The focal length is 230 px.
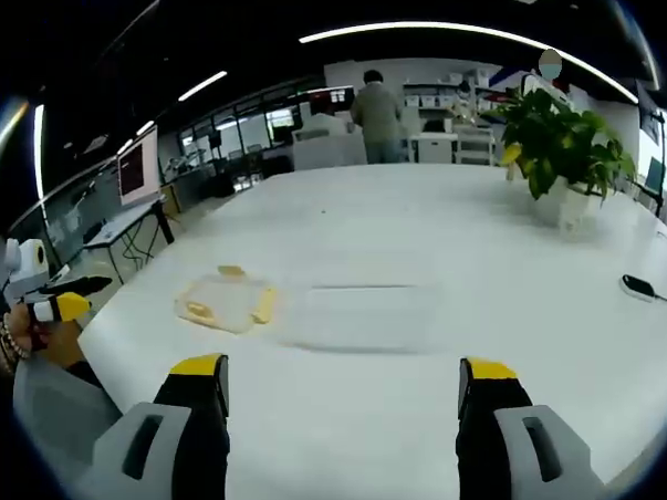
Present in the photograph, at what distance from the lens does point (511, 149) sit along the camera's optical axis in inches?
14.64

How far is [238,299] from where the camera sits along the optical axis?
1.116 ft

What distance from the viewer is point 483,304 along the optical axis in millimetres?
248

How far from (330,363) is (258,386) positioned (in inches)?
3.23

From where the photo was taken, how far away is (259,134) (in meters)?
4.906

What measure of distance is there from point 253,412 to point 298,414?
1.83 inches

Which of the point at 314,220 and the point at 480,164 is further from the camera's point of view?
the point at 480,164

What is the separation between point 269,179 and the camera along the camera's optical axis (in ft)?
3.812

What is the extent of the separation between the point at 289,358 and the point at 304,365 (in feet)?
0.070

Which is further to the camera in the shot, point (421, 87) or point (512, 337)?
point (421, 87)

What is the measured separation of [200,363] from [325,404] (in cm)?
14.4

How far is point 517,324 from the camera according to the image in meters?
0.207

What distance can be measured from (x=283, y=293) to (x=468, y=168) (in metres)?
0.942

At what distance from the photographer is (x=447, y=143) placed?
2456 mm

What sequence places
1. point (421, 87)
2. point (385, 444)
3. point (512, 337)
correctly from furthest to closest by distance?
1. point (421, 87)
2. point (512, 337)
3. point (385, 444)

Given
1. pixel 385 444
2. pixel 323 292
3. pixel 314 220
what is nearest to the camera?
pixel 385 444

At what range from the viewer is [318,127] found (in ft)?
7.496

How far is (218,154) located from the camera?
4.779 m

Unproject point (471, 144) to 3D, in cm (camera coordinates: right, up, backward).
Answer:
(177.7, 138.9, -243.0)

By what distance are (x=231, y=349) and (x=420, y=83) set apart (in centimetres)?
619.8

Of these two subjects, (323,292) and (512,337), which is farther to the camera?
(323,292)

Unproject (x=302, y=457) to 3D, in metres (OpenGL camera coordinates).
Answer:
(-0.027, -0.174, -0.138)

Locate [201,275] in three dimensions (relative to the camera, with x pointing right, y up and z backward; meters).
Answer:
(-0.268, -0.051, -0.421)
